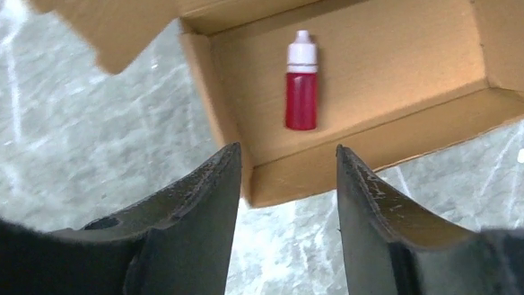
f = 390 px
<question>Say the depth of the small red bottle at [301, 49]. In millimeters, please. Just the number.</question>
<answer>226</answer>
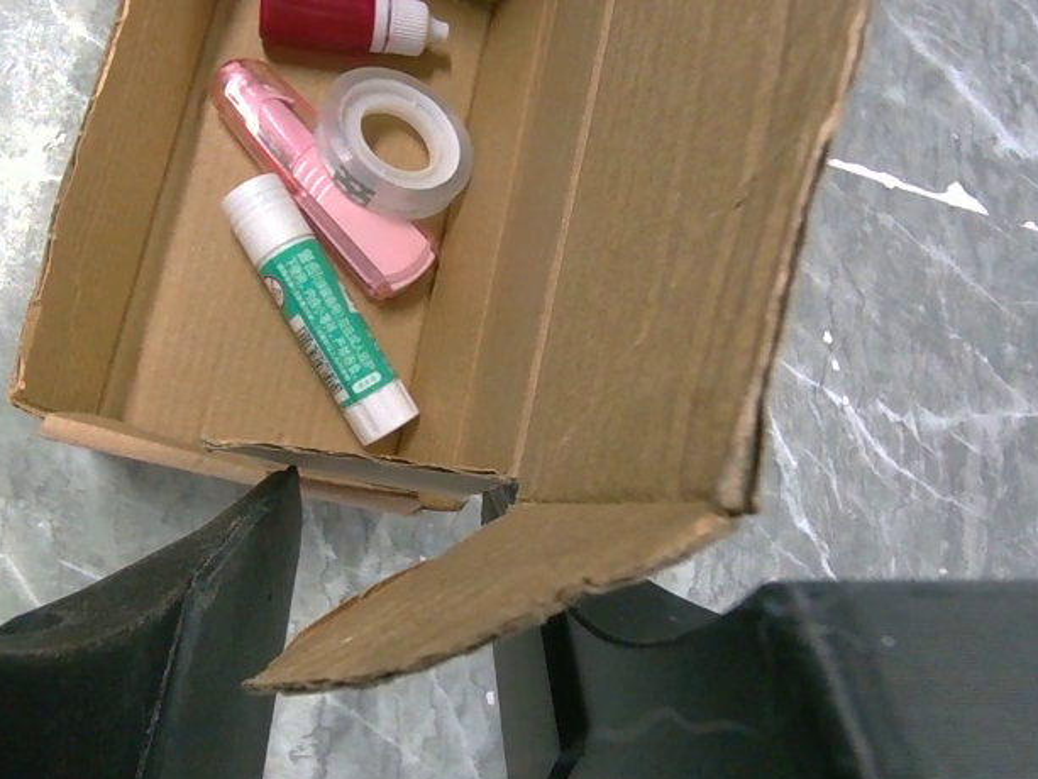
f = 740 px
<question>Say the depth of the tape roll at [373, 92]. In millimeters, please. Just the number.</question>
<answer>225</answer>
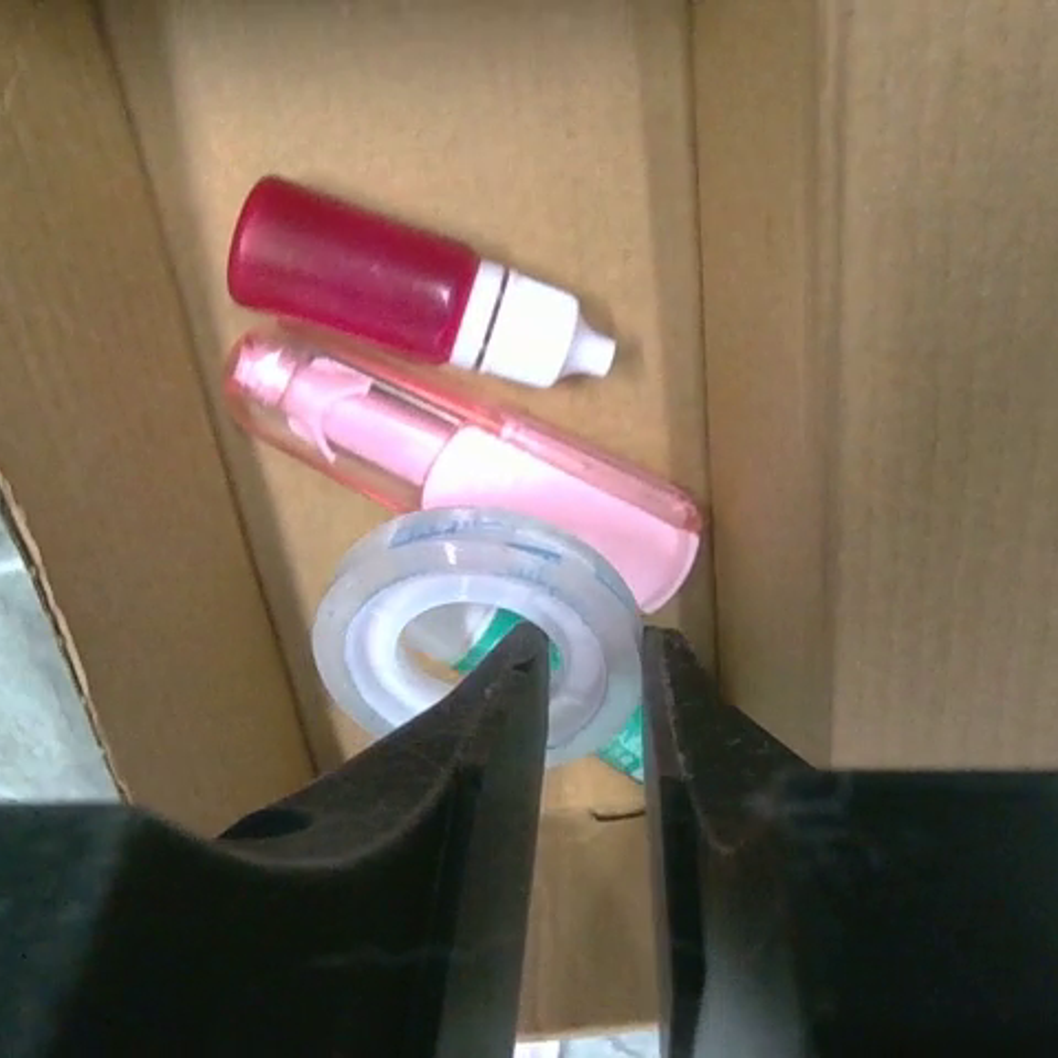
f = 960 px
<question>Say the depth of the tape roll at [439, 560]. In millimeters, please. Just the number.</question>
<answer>148</answer>
